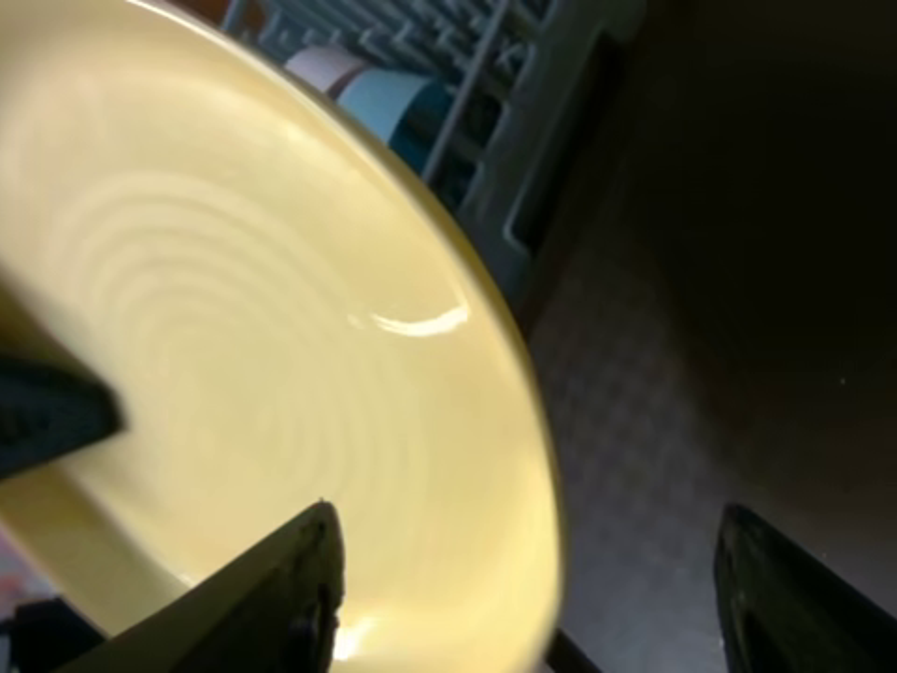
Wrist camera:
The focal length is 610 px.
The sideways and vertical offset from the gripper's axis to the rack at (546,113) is 1cm right and 4cm up.
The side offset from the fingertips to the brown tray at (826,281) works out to 14cm right.
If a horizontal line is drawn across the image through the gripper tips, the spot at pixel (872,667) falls below it.
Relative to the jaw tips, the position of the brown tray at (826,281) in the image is higher.
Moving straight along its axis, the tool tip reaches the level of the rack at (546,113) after 33cm.
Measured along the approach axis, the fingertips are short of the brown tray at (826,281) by 20cm.
